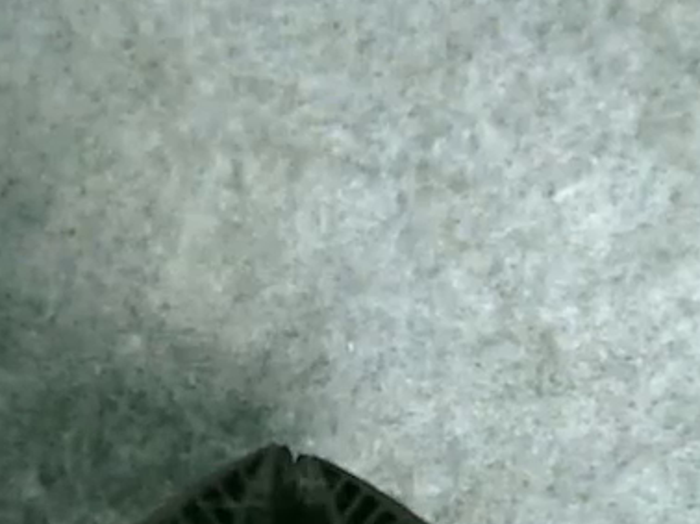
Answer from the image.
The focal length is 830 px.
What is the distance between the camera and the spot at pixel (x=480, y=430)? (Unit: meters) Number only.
0.131

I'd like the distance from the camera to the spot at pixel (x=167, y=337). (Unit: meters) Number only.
0.132

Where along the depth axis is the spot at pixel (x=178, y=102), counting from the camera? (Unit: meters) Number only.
0.141

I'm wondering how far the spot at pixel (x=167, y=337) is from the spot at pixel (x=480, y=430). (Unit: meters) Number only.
0.052

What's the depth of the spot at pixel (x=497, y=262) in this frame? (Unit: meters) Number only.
0.135

